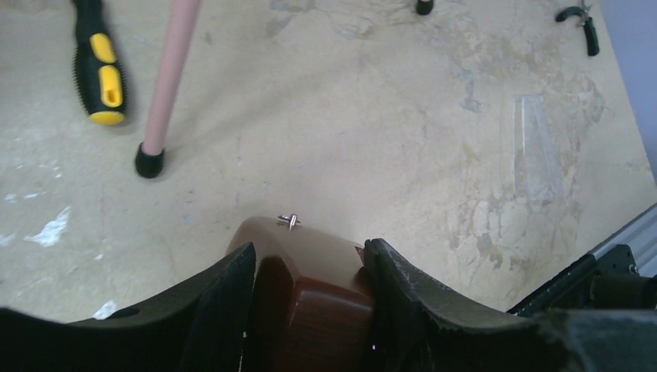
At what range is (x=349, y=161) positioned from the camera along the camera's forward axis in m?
0.329

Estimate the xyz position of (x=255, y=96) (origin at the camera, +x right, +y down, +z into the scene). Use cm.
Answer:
(-7.0, -8.3, 29.8)

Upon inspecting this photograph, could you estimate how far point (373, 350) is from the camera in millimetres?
112

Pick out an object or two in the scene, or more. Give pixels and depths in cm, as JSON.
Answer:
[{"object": "stand", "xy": [166, 77], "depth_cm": 19.7}, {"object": "screwdriver", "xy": [101, 65], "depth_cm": 22.8}, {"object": "metronome", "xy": [310, 306], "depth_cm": 10.3}]

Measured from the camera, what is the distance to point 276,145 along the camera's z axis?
0.991 feet

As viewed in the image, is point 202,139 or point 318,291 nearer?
point 318,291

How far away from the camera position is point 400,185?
0.350 meters

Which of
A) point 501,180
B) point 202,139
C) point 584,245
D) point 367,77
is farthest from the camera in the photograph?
point 584,245

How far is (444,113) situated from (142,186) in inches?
12.47

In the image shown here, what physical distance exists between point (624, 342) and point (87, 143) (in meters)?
0.303

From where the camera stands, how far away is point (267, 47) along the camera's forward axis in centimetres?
30.8

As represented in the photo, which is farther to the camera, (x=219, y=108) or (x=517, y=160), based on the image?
(x=517, y=160)

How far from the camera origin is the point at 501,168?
41.3 cm

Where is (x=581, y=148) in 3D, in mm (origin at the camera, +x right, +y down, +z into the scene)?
(364, -60, 483)

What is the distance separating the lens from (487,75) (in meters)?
0.421

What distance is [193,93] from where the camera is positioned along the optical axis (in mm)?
278

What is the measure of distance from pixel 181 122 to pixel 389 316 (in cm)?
24.1

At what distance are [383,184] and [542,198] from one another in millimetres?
246
